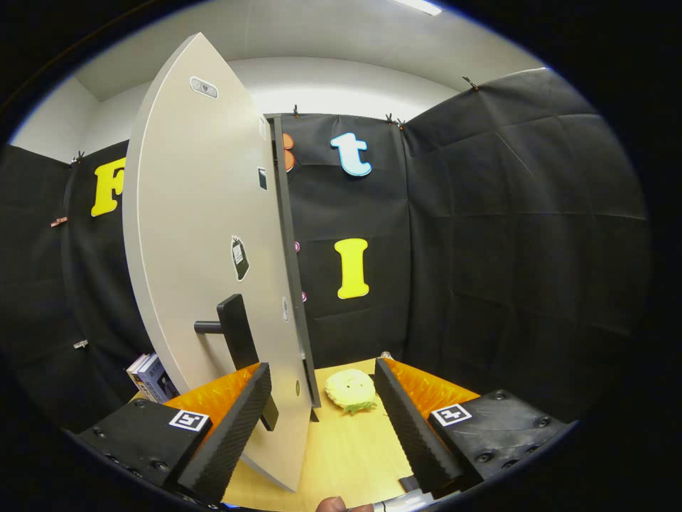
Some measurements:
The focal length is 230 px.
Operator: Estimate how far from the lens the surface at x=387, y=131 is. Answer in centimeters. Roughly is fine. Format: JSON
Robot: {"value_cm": 112}
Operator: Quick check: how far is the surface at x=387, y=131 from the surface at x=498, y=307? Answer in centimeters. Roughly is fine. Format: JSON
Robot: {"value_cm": 114}
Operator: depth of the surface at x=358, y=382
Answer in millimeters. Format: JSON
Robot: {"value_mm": 683}
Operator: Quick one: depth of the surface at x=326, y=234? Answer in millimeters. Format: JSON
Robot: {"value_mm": 1046}
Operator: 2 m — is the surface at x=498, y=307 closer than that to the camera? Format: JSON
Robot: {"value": true}
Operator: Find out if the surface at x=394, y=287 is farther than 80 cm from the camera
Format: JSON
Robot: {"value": true}
